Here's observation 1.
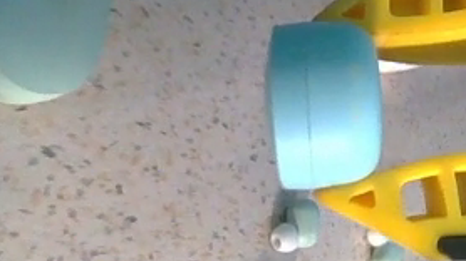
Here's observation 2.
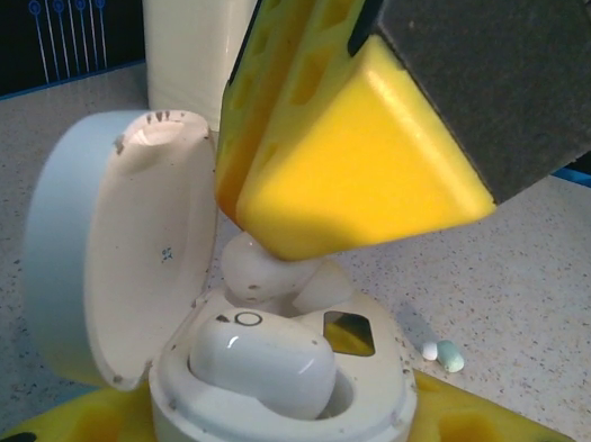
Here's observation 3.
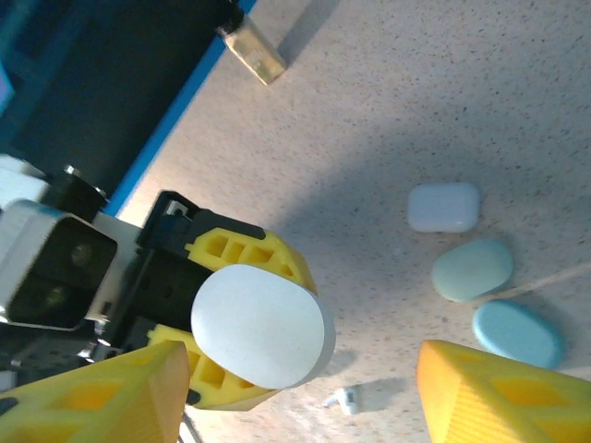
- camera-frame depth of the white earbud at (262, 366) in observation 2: 56 millimeters
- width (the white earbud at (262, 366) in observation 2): 11 millimeters
